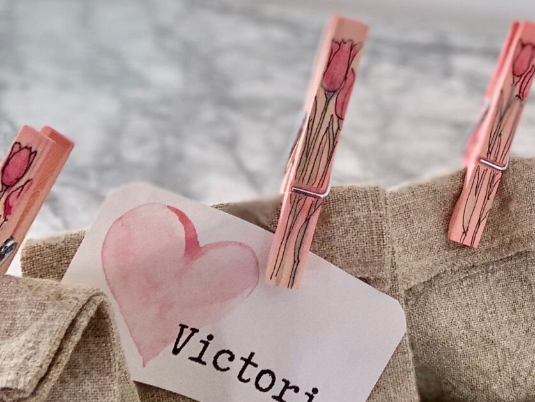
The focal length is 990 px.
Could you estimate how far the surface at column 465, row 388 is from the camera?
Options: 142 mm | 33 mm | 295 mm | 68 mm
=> 295 mm
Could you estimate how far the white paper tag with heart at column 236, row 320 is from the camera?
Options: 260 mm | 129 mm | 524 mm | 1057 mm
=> 260 mm
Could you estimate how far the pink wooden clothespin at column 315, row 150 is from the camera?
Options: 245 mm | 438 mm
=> 245 mm
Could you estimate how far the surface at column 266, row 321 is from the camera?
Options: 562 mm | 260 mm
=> 260 mm
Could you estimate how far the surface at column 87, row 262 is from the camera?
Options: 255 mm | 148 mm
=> 255 mm
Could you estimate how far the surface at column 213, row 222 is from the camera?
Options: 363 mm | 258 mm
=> 258 mm
